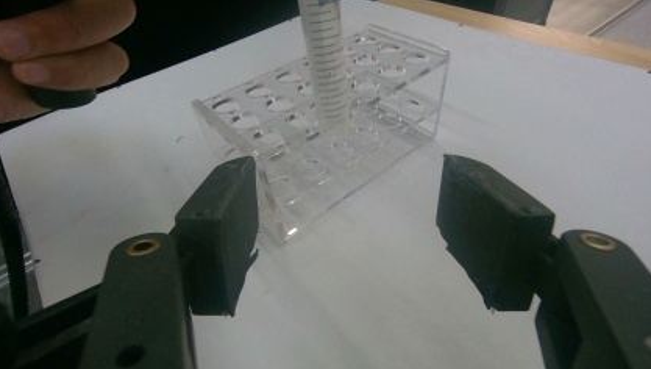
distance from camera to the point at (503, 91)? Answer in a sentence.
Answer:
The estimated depth of the point at (503, 91) from the camera is 31.7 cm.
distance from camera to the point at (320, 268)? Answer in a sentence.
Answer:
The estimated depth of the point at (320, 268) from the camera is 20.4 cm.
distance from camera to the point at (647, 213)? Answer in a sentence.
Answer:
The estimated depth of the point at (647, 213) from the camera is 21.0 cm.
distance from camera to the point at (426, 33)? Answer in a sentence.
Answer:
The estimated depth of the point at (426, 33) from the camera is 42.0 cm.
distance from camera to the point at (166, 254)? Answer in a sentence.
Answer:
The estimated depth of the point at (166, 254) from the camera is 6.8 cm.
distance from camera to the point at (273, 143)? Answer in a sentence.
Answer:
The estimated depth of the point at (273, 143) from the camera is 18.3 cm.
